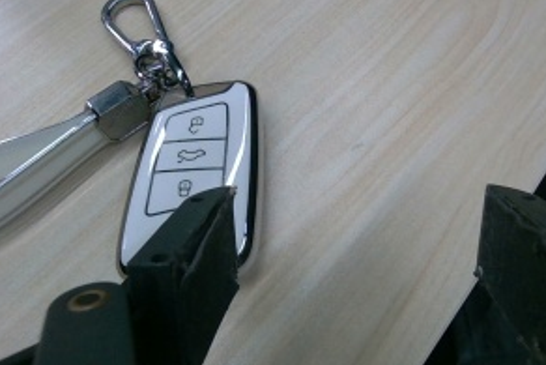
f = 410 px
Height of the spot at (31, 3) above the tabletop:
0 mm.
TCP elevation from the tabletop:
21 mm.
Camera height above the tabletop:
128 mm.
